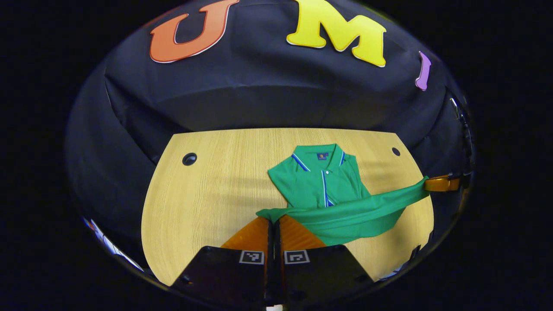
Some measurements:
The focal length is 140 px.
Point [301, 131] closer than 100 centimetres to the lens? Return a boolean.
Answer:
True
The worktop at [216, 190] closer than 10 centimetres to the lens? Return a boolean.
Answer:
False
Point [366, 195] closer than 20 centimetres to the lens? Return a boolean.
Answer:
False
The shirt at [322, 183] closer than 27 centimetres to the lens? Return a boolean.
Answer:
False
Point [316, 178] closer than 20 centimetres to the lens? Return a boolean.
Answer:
False
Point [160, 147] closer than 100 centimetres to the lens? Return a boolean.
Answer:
True
